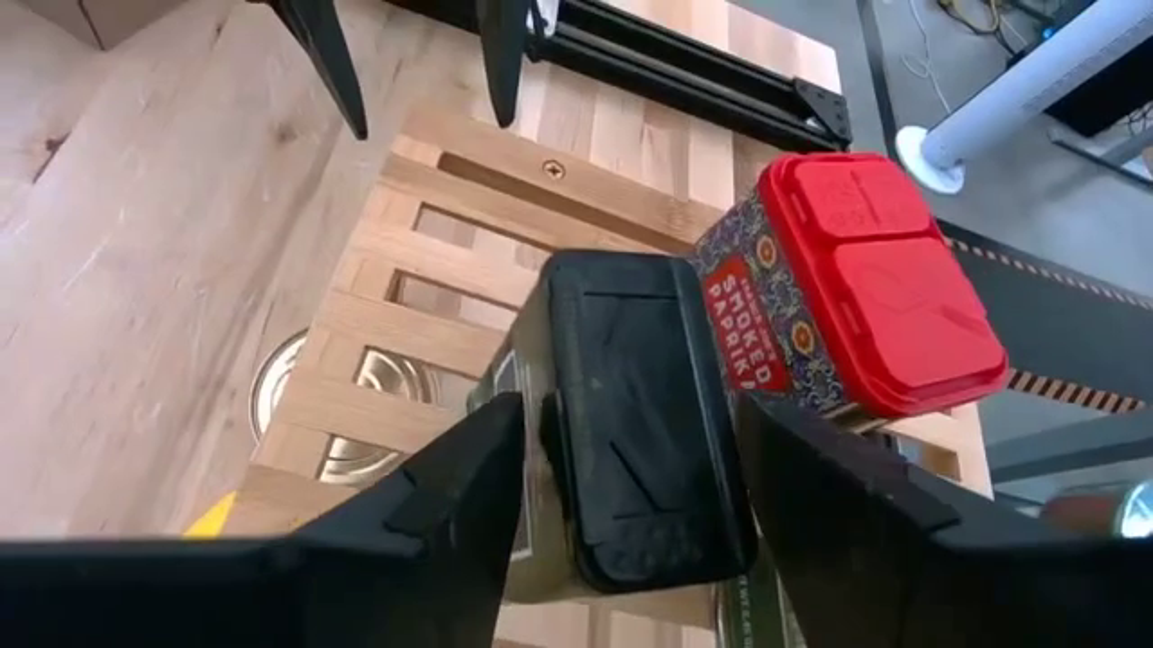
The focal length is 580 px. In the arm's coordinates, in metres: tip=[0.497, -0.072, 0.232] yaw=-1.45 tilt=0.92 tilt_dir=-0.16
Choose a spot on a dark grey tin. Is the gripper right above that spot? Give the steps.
Dark grey tin: at (629, 414)
Spot straight below the gripper: (630, 423)
Offset right in the image ≈ -0.005 m
Offset up in the image ≈ -0.002 m
Image right, in the arm's axes = (cos(yaw), sin(yaw)) = (cos(-1.45), sin(-1.45)) = (0.121, -0.993)
Image up, in the arm's axes = (-sin(yaw), cos(yaw)) = (0.993, 0.121)
Move = offset right × image right + offset up × image up = -0.005 × (0.121, -0.993) + (-0.002) × (0.993, 0.121) = (-0.003, 0.005) m
New position = tip + move = (0.497, -0.072) + (-0.003, 0.005) = (0.494, -0.067) m
Length of the move = √((-0.003)² + 0.005²) = 0.006 m
Lined up (within 0.02 m)? 0.006 < 0.02, so yes
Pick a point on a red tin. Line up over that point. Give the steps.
Red tin: at (847, 296)
Spot straight below the gripper: (630, 423)
Offset right in the image ≈ 0.045 m
Offset up in the image ≈ 0.029 m
Image right, in the arm's axes = (cos(yaw), sin(yaw)) = (cos(-1.45), sin(-1.45)) = (0.121, -0.993)
Image up, in the arm's axes = (-sin(yaw), cos(yaw)) = (0.993, 0.121)
Move = offset right × image right + offset up × image up = 0.045 × (0.121, -0.993) + 0.029 × (0.993, 0.121) = (0.034, -0.041) m
New position = tip + move = (0.497, -0.072) + (0.034, -0.041) = (0.531, -0.113) m
Length of the move = √(0.034² + (-0.041)²) = 0.053 m
Lined up before moving (within 0.02 m)? 0.053 ≥ 0.02, so no
